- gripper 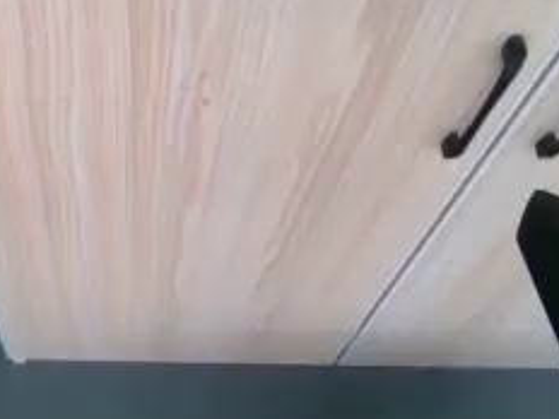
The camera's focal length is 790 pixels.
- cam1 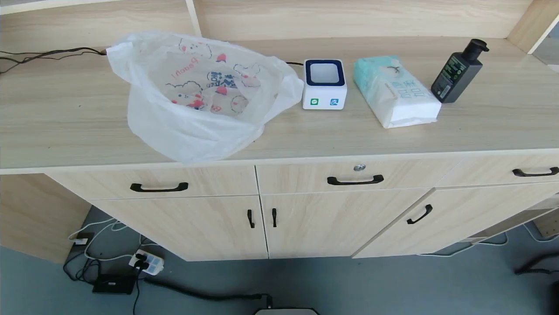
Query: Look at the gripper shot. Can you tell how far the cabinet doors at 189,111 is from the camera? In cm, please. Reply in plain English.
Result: The range from the camera to the cabinet doors at 189,111 is 55.8 cm.
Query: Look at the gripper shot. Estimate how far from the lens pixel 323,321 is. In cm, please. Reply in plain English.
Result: Pixel 323,321 is at a depth of 89.9 cm.
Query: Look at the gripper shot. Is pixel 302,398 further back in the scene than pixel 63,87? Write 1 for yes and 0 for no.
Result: 1
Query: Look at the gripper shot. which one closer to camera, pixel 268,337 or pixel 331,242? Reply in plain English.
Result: The nearer to the camera, of pixel 268,337 and pixel 331,242, is pixel 331,242.
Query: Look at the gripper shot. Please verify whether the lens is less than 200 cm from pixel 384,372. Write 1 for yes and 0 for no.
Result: 1
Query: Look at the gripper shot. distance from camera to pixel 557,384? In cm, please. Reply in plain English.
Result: From the lens, pixel 557,384 is about 110.1 cm away.
